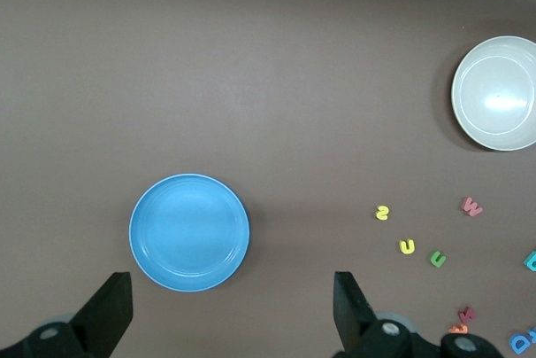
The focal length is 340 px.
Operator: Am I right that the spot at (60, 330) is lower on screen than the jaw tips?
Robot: Yes
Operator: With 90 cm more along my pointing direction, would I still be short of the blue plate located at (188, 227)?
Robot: No
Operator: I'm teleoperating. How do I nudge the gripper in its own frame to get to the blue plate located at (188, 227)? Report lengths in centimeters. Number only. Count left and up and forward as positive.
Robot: (10.5, -10.8, 41.4)
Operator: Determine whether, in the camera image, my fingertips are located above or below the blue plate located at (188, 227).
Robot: Below
